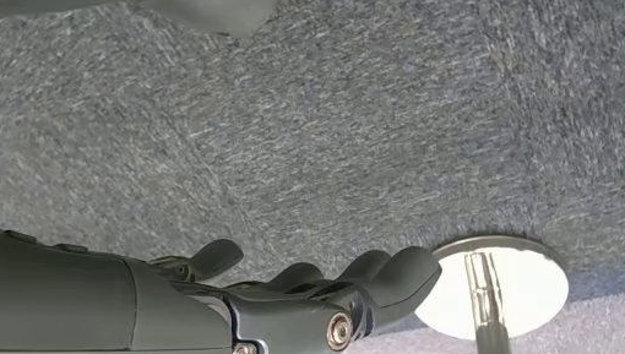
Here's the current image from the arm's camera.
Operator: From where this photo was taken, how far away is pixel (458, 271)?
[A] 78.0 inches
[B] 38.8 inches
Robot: [B] 38.8 inches
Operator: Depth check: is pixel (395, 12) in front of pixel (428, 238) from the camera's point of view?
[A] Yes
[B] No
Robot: [A] Yes
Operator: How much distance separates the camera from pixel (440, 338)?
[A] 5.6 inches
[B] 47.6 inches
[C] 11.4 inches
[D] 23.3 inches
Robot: [B] 47.6 inches
